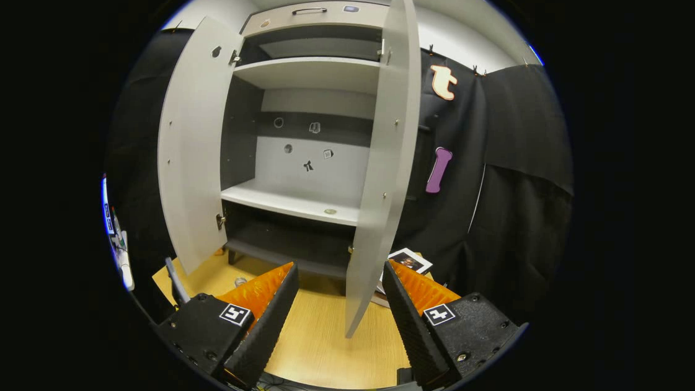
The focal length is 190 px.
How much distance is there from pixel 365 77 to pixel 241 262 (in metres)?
0.870

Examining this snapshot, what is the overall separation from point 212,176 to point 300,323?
562 millimetres

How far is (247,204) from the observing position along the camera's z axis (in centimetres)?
50.1

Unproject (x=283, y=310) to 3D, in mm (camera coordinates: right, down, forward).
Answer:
(-42, 88, 97)

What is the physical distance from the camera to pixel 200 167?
38.0 centimetres

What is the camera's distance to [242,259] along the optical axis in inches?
26.04

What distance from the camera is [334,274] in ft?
1.779

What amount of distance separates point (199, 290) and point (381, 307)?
2.157 ft

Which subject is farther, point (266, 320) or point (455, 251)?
point (455, 251)

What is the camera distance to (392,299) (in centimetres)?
11.0

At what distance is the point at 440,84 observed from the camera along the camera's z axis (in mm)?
783

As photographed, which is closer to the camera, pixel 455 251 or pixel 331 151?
pixel 331 151

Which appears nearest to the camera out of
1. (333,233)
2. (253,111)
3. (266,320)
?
(266,320)

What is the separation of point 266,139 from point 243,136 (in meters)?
0.121

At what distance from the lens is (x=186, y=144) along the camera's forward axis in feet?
0.983

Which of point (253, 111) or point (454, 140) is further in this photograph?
point (454, 140)

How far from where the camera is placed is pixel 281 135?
0.661m

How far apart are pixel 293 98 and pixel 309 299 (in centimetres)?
82.9

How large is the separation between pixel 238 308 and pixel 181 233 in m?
0.454

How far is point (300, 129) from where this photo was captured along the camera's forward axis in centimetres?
65.2

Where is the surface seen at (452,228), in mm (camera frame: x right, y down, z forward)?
(669, 233, 1031)

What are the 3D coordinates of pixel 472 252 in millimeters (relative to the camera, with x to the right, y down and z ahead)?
(802, 398, 926)

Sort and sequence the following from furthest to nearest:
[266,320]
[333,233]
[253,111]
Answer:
1. [333,233]
2. [253,111]
3. [266,320]
